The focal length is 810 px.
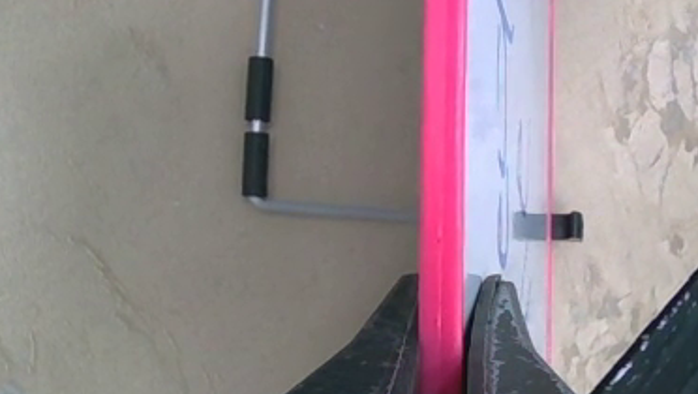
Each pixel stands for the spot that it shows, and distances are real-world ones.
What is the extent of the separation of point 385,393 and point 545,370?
0.073ft

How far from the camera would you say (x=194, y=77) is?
33.2 centimetres

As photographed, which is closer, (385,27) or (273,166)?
(273,166)

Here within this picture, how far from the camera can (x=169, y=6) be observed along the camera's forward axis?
1.079 feet

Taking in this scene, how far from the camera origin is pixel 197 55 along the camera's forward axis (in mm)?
333

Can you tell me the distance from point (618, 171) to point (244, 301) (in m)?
0.226

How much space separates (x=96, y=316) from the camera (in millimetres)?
312

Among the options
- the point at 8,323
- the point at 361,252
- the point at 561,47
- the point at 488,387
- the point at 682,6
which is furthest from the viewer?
the point at 682,6

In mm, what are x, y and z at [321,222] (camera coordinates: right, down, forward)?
(-10, 11, 353)

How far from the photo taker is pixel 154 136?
0.325 meters

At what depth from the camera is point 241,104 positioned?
34.0 centimetres

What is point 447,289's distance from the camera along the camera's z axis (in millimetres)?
105

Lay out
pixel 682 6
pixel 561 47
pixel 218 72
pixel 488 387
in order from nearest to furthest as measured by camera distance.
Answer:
pixel 488 387 < pixel 218 72 < pixel 561 47 < pixel 682 6

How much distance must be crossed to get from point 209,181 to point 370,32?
10.0 cm

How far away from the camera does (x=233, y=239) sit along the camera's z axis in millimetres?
336

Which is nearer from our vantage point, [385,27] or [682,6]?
[385,27]

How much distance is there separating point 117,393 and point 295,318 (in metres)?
0.072

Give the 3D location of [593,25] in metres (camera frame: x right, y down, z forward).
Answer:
(0.139, -0.097, 0.438)

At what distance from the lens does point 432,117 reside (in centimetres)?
10.7

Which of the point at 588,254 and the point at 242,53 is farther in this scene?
the point at 588,254

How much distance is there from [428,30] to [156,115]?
0.233 meters

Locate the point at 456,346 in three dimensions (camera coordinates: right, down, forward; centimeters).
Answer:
(1.4, 1.9, 10.5)

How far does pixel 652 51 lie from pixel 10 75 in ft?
1.113
